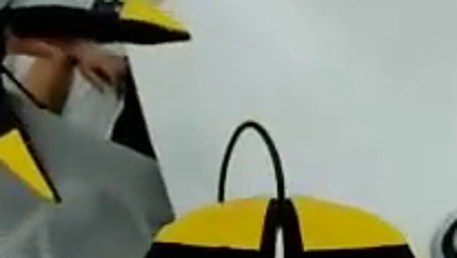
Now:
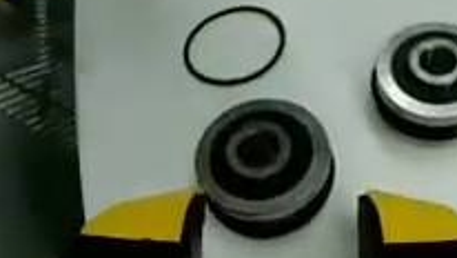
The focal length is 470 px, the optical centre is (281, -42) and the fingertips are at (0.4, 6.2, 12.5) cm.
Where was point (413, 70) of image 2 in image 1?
out of view
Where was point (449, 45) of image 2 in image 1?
out of view
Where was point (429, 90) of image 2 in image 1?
out of view
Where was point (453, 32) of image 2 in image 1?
out of view
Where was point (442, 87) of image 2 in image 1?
out of view
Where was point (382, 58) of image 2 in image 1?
[435, 244]
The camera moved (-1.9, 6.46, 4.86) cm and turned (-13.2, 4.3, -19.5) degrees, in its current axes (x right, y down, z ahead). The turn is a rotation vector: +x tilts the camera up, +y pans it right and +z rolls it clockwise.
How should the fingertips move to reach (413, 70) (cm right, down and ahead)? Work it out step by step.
Same point in image 1: out of view, so can't triangulate
Estimated depth ~ 14.3 cm
Right of the camera ~ 4.2 cm
Down from the camera ~ 3.6 cm
From the fingertips = (right, down, depth) - fingertips = (4.2, 3.6, 14.3) - (0.4, 6.2, 12.5) = (3.8, -2.6, 1.8) cm
Between the fingers? no
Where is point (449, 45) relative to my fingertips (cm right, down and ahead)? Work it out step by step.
Same point in image 1: out of view, so can't triangulate
Estimated depth ~ 14.9 cm
Right of the camera ~ 5.6 cm
Down from the camera ~ 2.9 cm
From the fingertips = (right, down, depth) - fingertips = (5.6, 2.9, 14.9) - (0.4, 6.2, 12.5) = (5.2, -3.3, 2.4) cm
Between the fingers? no
